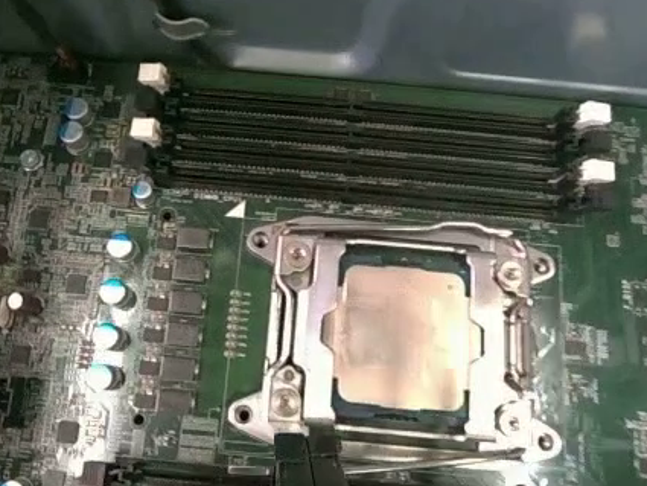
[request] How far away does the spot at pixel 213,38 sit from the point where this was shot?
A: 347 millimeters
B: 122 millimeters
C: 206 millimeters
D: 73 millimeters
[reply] C: 206 millimeters
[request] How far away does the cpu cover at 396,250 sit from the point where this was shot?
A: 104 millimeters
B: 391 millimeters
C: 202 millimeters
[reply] C: 202 millimeters
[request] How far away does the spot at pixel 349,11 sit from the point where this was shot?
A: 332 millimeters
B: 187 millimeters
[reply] B: 187 millimeters
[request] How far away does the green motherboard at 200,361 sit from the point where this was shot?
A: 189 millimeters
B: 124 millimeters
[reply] A: 189 millimeters
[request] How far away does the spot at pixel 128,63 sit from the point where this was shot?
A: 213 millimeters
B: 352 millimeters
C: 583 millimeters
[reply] A: 213 millimeters
